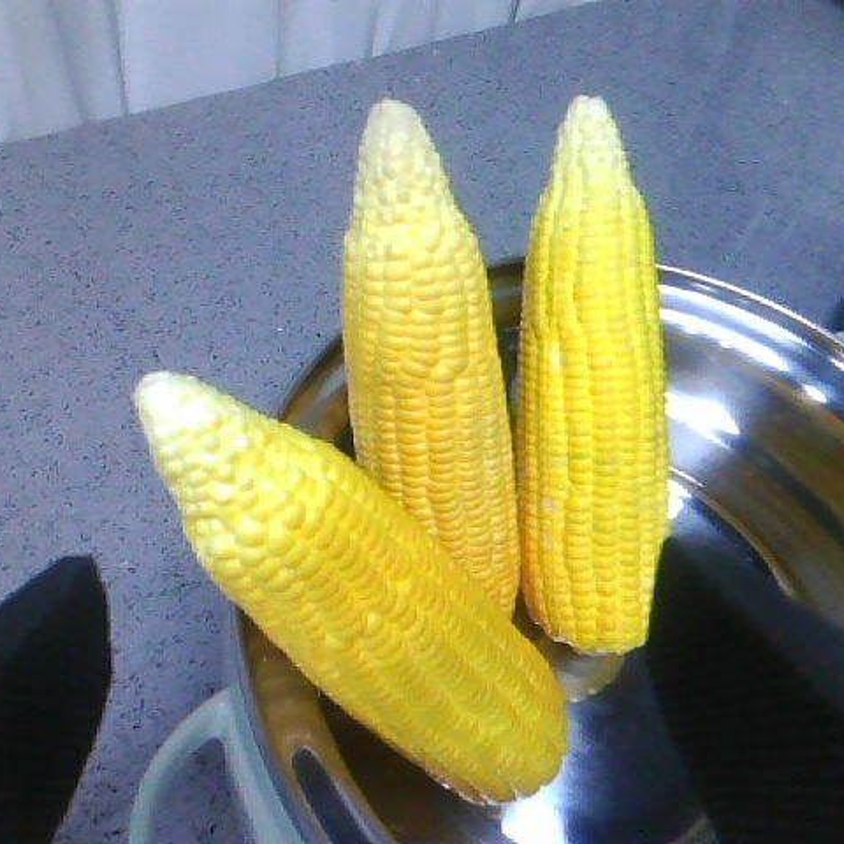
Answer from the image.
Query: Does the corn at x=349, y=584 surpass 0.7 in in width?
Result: yep
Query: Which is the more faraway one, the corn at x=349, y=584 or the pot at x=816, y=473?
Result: the pot
